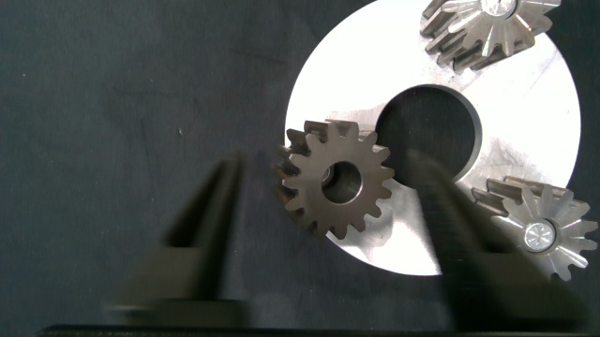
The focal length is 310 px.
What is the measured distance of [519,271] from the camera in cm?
7.4

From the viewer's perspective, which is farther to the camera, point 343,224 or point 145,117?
point 145,117

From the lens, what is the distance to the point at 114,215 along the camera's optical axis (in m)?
0.168

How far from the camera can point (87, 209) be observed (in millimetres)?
169

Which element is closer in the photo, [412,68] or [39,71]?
[412,68]

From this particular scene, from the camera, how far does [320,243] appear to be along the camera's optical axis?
0.162 metres

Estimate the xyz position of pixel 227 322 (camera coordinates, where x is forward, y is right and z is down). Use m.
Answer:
(0.061, -0.015, 0.031)

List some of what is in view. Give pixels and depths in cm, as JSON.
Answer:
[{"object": "white disc", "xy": [525, 140], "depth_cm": 14.4}]

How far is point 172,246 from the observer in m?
0.078

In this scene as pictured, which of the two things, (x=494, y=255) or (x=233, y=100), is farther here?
(x=233, y=100)

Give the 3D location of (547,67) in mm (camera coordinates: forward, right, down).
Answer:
(139, 114, -47)

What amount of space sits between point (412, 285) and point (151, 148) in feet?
0.518

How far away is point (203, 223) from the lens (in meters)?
0.087

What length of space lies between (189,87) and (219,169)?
0.238ft

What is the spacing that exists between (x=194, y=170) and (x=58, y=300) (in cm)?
11.5

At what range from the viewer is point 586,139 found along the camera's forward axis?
0.480ft

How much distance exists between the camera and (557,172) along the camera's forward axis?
144 millimetres
